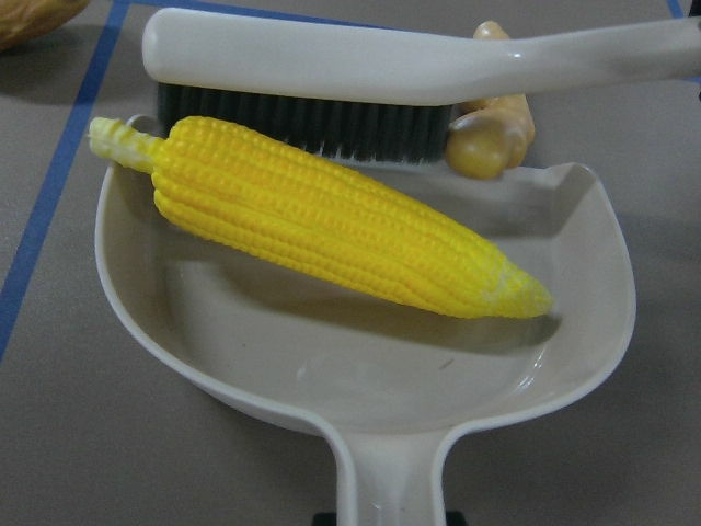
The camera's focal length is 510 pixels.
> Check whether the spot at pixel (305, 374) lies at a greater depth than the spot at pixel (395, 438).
Yes.
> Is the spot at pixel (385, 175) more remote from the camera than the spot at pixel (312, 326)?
Yes.
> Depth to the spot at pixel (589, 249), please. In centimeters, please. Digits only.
24.8
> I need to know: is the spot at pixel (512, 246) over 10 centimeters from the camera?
Yes.
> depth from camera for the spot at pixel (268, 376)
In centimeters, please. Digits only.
21.8
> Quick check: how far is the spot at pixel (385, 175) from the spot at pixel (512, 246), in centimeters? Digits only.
7.6
